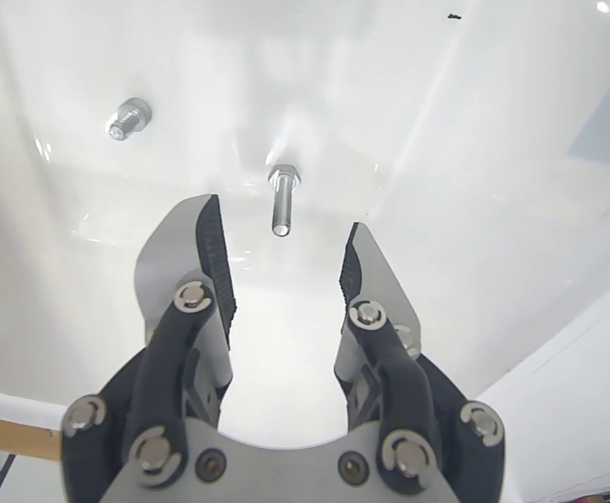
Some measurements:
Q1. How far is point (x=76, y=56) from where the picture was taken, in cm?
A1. around 12.1cm

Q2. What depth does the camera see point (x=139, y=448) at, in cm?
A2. around 6.0cm

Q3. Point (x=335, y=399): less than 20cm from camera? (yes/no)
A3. no

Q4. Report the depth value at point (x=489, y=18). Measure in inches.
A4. around 4.5in

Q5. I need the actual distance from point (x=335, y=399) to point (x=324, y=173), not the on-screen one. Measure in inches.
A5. around 10.3in

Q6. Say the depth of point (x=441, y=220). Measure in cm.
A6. around 18.0cm

